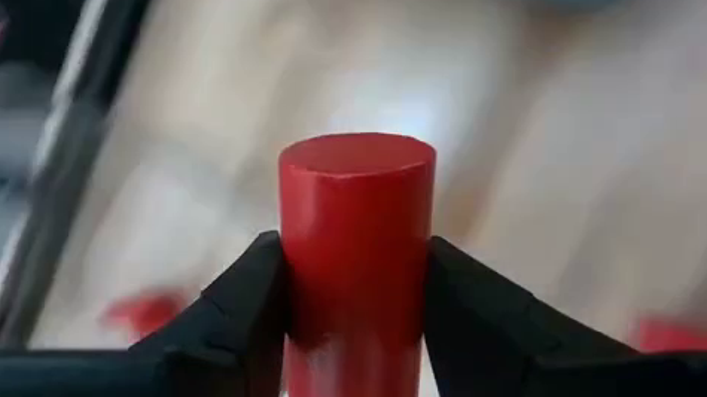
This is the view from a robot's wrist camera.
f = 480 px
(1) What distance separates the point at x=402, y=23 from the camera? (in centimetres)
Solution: 25.2
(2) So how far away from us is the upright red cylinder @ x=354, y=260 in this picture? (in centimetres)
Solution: 8.7
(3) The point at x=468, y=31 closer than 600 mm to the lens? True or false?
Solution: True
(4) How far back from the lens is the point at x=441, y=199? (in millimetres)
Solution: 253
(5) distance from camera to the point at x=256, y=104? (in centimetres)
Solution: 27.1
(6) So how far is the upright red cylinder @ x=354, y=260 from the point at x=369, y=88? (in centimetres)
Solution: 18.4
